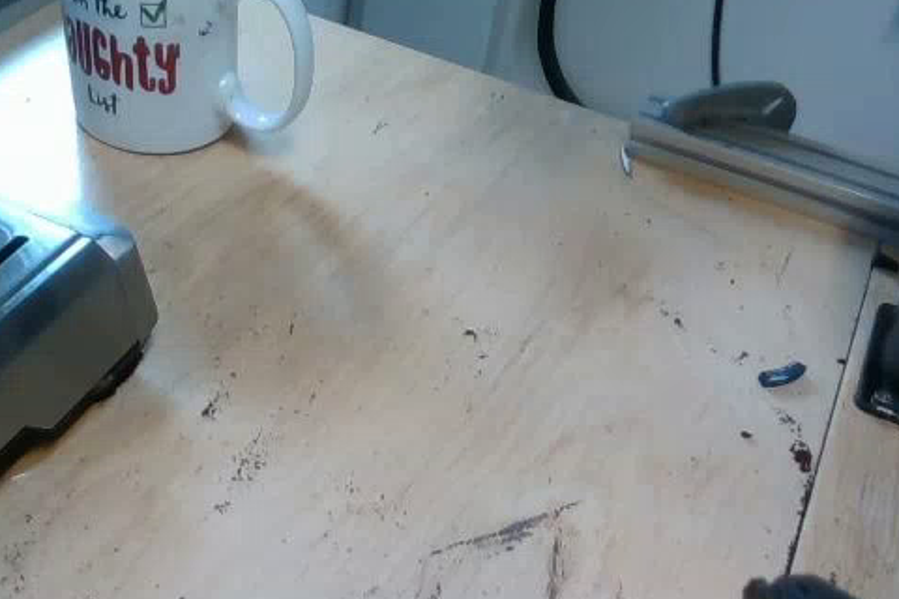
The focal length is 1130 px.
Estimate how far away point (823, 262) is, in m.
0.548
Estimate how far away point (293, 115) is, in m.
0.538
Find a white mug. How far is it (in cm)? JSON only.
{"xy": [147, 10], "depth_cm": 49.1}
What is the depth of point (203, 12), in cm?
50.0
